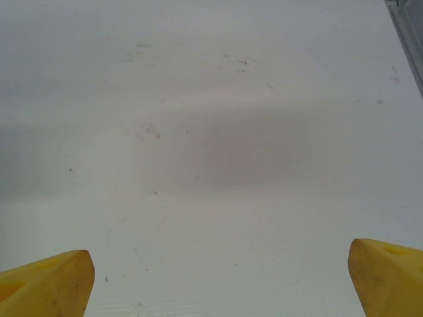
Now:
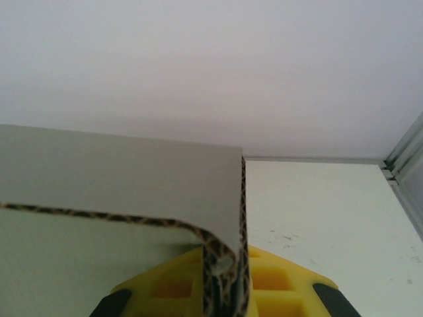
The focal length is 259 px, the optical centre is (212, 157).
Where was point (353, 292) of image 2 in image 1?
[312, 113]
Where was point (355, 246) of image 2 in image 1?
[324, 68]
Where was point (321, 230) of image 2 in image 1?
[286, 53]
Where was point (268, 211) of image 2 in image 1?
[223, 35]
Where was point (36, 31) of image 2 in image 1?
out of view
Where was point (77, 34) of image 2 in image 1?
out of view
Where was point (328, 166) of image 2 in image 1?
out of view
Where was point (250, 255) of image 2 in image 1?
on the gripper
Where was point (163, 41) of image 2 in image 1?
out of view
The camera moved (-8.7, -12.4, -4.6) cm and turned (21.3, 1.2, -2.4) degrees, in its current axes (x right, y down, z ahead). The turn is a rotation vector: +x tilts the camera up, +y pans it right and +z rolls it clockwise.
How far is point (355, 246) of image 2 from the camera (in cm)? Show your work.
In image 1: (324, 68)
Lens distortion: small
Corrected for the turn = (324, 68) rotated by (-21.3, -1.2, 2.4) degrees = (314, 172)
Shift in y = 172 − 246 = -74 px
Pixels from centre = 172 − 157 = 15 px
Depth = (focal length × move down − pixels from centre × move ahead) / shift = (259 × (-12.4) − 15 × (-4.6)) / (-74) = (-3211.6 − (-69)) / (-74) = -3142.6 / (-74) = 42.5 cm
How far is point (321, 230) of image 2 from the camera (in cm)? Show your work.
In image 1: (286, 53)
Lens distortion: small
Corrected for the turn = (286, 53) rotated by (-21.3, -1.2, 2.4) degrees = (277, 157)
Shift in y = 157 − 230 = -73 px
Pixels from centre = 157 − 157 = 0 px
Depth = (focal length × move down − pixels from centre × move ahead) / shift = (259 × (-12.4) − 0 × (-4.6)) / (-73) = (-3211.6 − 0) / (-73) = -3211.6 / (-73) = 44.0 cm
